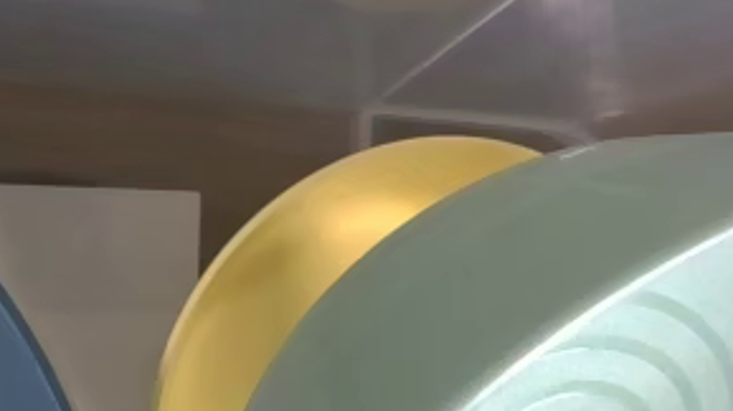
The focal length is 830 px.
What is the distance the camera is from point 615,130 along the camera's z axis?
245 millimetres

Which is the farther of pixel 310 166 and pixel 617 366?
pixel 310 166

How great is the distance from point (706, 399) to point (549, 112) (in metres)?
0.122

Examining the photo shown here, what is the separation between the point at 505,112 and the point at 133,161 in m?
0.100

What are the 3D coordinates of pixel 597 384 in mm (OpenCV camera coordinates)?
(31, 25, 118)

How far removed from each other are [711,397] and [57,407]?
0.320 feet

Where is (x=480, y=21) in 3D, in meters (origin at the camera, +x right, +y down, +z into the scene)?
(0.028, -0.048, 0.230)

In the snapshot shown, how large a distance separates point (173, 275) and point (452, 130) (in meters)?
0.083

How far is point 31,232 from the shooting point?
181 mm

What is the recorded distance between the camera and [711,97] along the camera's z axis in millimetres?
259

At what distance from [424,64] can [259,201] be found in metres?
0.057

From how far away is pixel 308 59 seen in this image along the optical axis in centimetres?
21.0

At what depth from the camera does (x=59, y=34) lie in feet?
0.613

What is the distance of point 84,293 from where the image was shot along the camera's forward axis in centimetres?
18.4

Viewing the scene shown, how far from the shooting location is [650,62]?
0.826 feet

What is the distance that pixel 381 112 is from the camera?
218 millimetres

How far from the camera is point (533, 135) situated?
235 mm

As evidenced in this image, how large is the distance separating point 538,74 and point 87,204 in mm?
125

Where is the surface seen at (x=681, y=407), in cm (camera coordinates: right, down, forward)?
(4.4, 2.9, 12.5)
